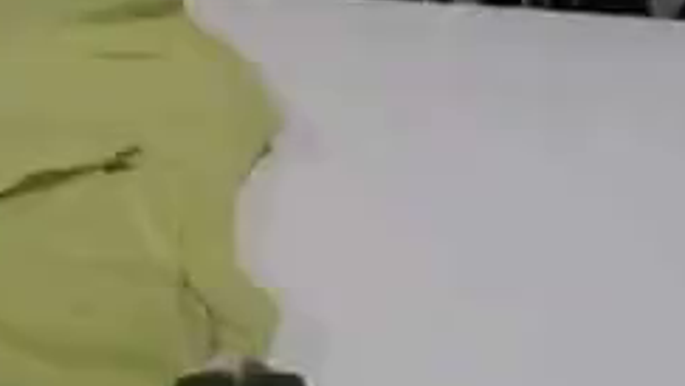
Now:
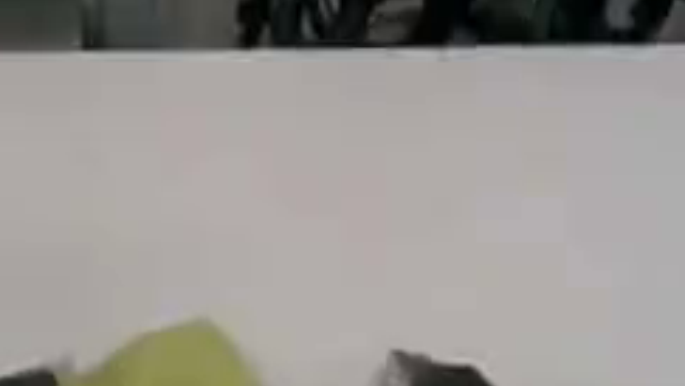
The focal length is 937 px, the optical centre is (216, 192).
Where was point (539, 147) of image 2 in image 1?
[385, 52]
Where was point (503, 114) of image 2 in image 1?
[372, 34]
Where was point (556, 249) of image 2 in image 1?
[364, 94]
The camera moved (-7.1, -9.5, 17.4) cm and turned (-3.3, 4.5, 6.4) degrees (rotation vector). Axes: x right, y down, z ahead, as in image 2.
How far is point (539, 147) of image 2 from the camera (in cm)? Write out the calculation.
In image 1: (385, 52)
Lens distortion: small
With the camera's turn undone = (385, 52) rotated by (3.3, -4.5, -6.4) degrees = (292, -16)
Parallax in x = 292 − 539 = -247 px
Pixels from centre = 292 − 216 = 76 px
Depth = (focal length × move right − pixels from centre × move ahead) / parallax = (937 × (-7.1) − 76 × 17.4) / (-247) = (-6652.7 − 1322.4) / (-247) = -7975.1 / (-247) = 32.3 cm
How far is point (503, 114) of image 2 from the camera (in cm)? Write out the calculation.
In image 1: (372, 34)
Lens distortion: small
With the camera's turn undone = (372, 34) rotated by (3.3, -4.5, -6.4) degrees = (277, -33)
Parallax in x = 277 − 503 = -226 px
Pixels from centre = 277 − 216 = 61 px
Depth = (focal length × move right − pixels from centre × move ahead) / parallax = (937 × (-7.1) − 61 × 17.4) / (-226) = (-6652.7 − 1061.4) / (-226) = -7714.1 / (-226) = 34.1 cm
